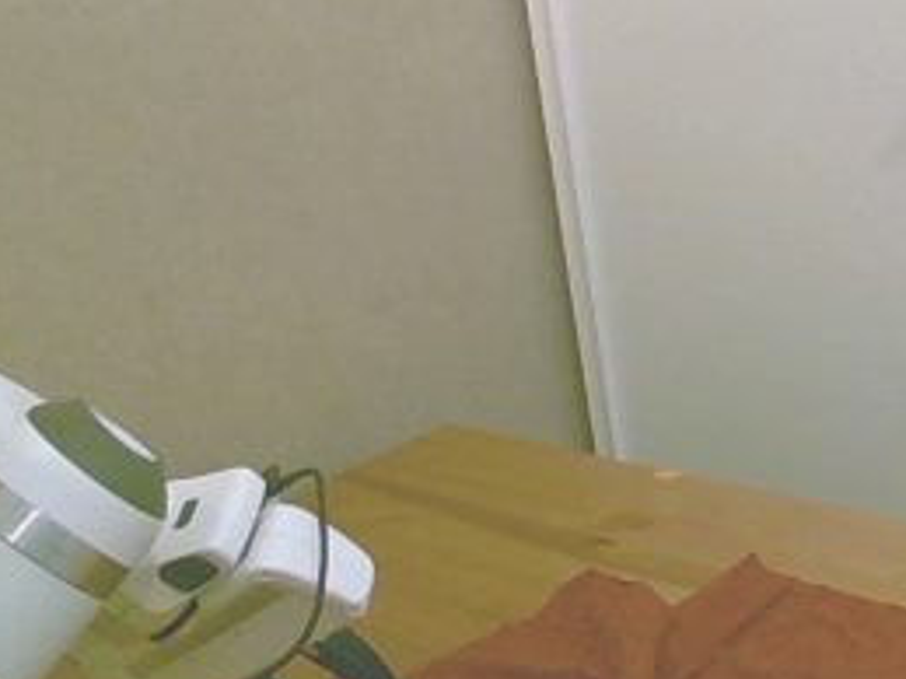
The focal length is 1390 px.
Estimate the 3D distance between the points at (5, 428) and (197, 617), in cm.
18.6
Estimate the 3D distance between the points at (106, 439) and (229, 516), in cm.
10.3
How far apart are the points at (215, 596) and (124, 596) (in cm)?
4.8
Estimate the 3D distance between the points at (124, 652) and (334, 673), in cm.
12.4
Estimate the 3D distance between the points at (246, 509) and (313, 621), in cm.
8.0
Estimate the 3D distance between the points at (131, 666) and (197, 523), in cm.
13.9
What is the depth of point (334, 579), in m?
0.78
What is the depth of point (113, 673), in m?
0.84
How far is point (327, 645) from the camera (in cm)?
81.9
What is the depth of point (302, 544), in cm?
77.6
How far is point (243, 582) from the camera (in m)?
0.77
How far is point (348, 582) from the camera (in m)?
0.78
